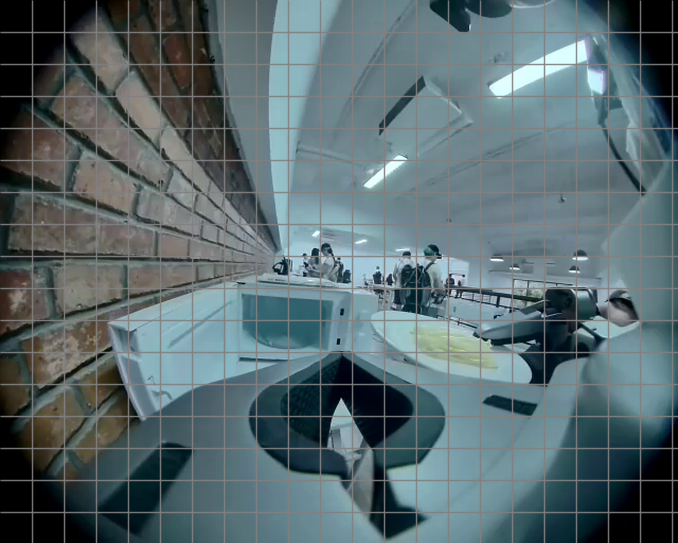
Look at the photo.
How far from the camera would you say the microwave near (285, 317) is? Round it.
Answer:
roughly 0.7 m
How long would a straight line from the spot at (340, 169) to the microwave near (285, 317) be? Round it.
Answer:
roughly 3.0 m
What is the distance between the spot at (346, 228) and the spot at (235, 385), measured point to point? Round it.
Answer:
roughly 3.9 m
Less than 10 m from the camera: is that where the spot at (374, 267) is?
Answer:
yep
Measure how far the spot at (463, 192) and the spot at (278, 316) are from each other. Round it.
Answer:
roughly 4.4 m
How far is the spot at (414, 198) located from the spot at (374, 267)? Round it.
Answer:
roughly 2.2 m
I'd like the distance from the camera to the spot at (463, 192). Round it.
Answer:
roughly 3.0 m
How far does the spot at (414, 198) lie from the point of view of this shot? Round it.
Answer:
roughly 3.8 m
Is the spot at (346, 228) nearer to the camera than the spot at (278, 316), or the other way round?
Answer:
the spot at (278, 316)
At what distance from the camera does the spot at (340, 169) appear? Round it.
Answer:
roughly 2.8 m
